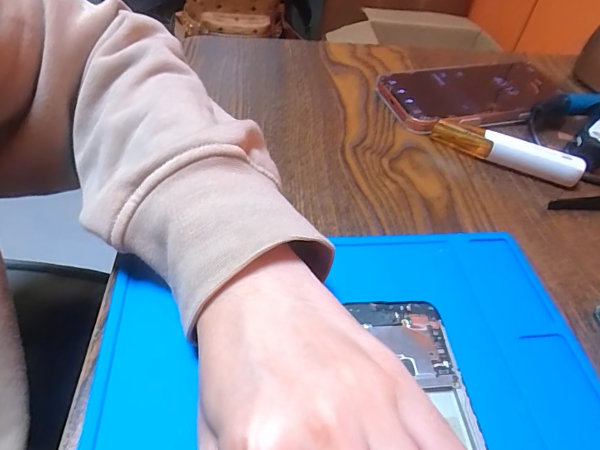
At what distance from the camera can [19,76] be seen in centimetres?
24.0

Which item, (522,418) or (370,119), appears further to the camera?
(370,119)

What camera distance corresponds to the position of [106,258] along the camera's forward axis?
0.429 m

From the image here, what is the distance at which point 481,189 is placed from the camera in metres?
0.288

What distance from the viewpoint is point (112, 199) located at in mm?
188

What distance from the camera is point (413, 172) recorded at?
29.5 cm

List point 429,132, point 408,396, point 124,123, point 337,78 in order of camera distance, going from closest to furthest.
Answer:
point 408,396 → point 124,123 → point 429,132 → point 337,78

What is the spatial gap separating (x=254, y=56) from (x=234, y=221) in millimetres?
275

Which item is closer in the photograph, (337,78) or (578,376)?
(578,376)

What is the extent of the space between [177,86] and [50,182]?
0.139m

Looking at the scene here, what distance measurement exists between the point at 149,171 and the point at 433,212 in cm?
17.5

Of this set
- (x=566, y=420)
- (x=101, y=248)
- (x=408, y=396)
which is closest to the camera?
(x=408, y=396)

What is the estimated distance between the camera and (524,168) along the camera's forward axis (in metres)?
0.298

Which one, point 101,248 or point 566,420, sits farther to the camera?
point 101,248

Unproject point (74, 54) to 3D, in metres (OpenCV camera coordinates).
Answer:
(-0.137, -0.104, 0.250)

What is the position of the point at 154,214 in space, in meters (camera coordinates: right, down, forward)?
(-0.065, -0.005, 0.185)

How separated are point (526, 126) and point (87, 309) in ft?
1.479

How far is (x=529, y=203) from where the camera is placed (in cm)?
28.1

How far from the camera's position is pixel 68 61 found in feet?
0.817

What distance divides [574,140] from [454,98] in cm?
11.3

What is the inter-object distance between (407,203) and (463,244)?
45 mm

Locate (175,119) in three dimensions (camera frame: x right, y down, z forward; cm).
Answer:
(-6.8, -5.7, 22.3)

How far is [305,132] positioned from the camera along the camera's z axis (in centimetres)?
31.8
